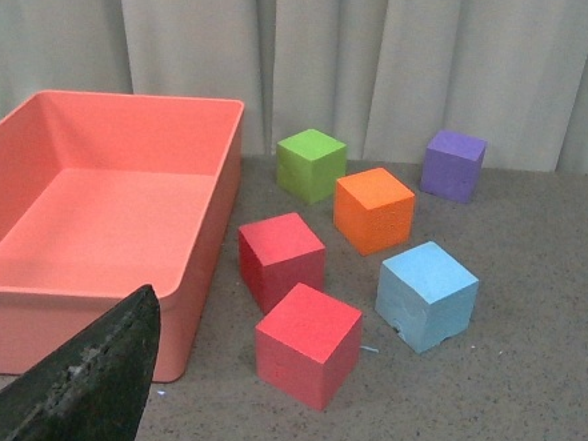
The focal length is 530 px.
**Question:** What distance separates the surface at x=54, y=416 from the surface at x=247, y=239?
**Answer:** approximately 40.8 centimeters

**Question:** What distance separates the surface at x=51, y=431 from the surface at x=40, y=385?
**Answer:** approximately 0.7 centimeters

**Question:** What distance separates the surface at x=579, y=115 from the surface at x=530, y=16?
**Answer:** approximately 16.5 centimeters

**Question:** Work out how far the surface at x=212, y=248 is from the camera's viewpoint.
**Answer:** approximately 49.6 centimeters

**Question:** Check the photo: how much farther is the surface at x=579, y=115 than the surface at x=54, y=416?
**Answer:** approximately 60.6 centimeters

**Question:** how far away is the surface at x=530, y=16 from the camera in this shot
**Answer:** approximately 59.3 centimeters

